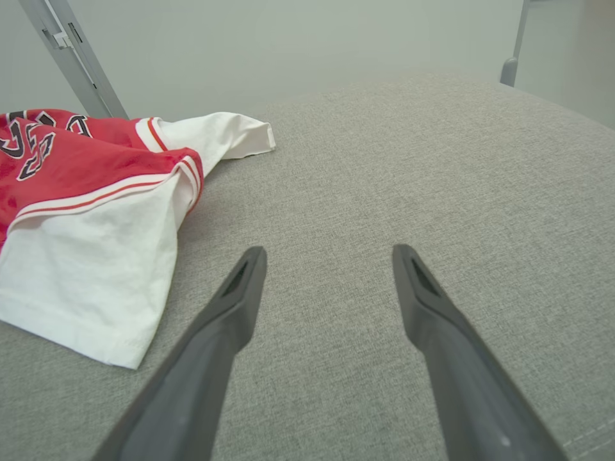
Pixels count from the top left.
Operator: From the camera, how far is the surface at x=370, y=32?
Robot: 27.7 in
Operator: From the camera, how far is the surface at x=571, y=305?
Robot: 6.6 in
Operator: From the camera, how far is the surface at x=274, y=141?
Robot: 12.2 in
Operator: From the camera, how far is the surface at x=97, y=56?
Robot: 24.4 in
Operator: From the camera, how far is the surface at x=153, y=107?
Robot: 27.6 in
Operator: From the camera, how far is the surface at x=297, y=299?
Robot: 7.5 in
